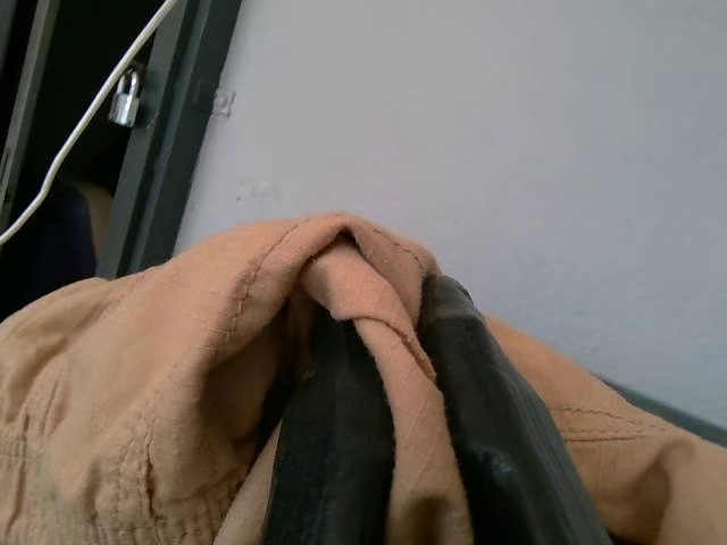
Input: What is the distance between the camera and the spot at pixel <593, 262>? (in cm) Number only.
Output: 38.3
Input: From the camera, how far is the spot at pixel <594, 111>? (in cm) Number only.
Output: 39.9
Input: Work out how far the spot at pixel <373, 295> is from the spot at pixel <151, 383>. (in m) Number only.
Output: 0.036
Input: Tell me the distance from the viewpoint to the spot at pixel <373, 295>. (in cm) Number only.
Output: 6.6
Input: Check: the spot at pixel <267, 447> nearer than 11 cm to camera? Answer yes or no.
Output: yes
